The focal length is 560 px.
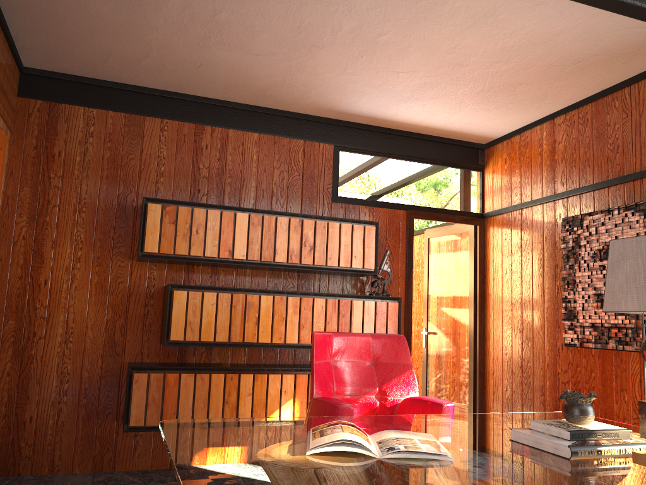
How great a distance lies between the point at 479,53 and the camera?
3231 mm

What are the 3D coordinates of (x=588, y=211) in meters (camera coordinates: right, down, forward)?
(1.76, -0.20, 3.71)

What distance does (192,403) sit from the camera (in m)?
3.50

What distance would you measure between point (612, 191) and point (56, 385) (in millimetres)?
3721

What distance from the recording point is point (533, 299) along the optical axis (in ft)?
13.6

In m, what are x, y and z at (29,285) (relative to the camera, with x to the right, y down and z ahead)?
(-1.86, 0.27, 3.55)

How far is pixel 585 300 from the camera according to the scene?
11.8ft

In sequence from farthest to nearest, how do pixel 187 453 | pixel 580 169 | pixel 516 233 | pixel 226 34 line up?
pixel 516 233 → pixel 580 169 → pixel 226 34 → pixel 187 453

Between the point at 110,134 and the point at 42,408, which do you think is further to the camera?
the point at 110,134

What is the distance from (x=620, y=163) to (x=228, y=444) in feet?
9.88

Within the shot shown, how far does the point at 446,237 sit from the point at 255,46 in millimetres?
2638

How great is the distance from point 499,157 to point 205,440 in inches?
145

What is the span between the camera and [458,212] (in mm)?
4710

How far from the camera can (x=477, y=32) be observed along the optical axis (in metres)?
3.00

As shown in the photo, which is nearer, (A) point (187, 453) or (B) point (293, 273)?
(A) point (187, 453)

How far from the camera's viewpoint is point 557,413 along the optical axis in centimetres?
257

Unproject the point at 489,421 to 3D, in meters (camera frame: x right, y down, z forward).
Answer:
(0.68, 0.73, 2.29)

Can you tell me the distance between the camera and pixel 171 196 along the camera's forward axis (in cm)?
391

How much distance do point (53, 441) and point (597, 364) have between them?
345 cm

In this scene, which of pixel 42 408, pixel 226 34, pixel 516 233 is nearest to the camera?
pixel 226 34

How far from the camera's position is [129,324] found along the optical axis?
146 inches

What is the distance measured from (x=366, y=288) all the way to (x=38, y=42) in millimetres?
2743
